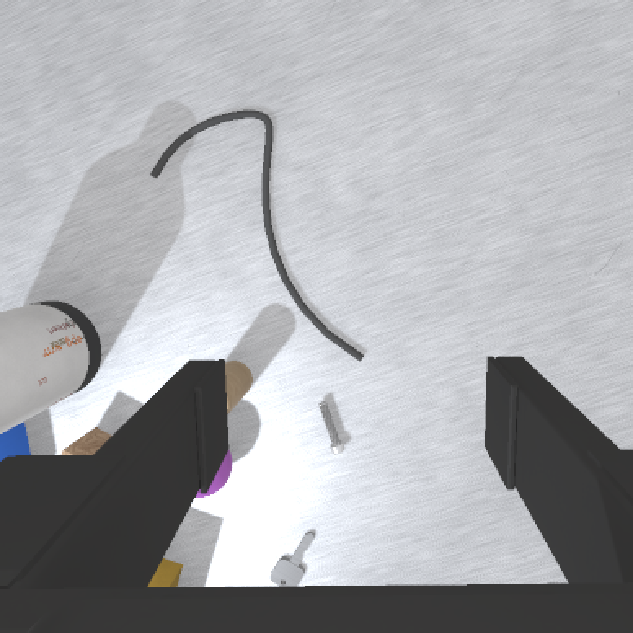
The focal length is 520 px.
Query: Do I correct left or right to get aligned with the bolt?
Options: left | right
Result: left
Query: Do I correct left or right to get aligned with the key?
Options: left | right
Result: left
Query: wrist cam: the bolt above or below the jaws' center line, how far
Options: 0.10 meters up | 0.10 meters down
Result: 0.10 meters down
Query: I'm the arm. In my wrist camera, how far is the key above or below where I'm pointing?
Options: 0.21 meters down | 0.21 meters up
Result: 0.21 meters down
